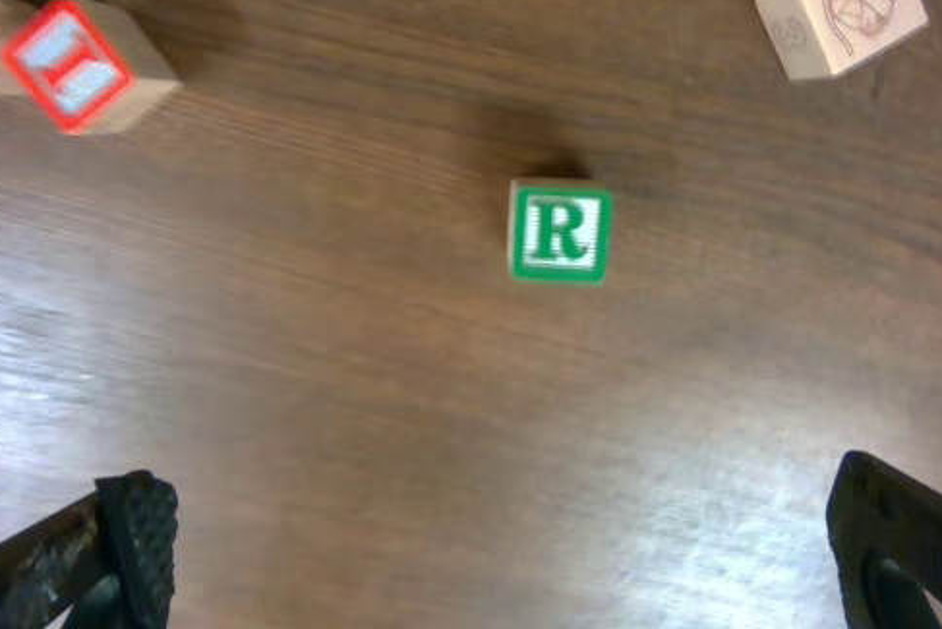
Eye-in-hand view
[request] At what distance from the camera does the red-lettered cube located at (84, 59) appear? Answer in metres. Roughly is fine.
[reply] roughly 0.19 metres
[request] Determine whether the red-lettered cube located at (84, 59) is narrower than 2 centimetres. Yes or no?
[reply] no
